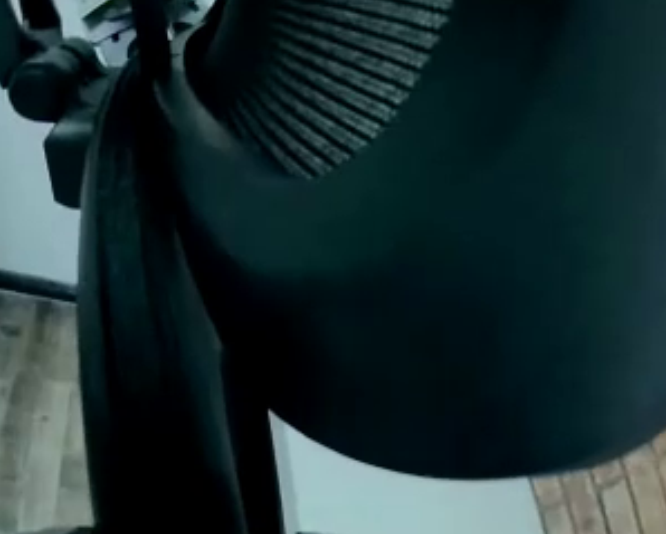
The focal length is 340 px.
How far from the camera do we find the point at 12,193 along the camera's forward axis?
69.6 cm

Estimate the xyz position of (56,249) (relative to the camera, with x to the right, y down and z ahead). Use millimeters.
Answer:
(-854, -110, 858)

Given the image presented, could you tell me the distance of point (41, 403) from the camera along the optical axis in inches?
27.28

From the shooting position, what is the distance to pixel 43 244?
0.825 m

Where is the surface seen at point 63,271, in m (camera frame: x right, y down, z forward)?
(-0.883, -0.034, 0.909)

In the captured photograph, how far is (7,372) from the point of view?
0.676 metres

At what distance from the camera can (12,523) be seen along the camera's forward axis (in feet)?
1.363

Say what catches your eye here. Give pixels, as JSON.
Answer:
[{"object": "bar", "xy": [162, 369]}]

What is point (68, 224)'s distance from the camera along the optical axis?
834mm

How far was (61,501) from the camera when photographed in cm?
54.8

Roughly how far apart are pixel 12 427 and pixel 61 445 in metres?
0.164

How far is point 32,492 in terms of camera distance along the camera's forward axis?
50.8 centimetres
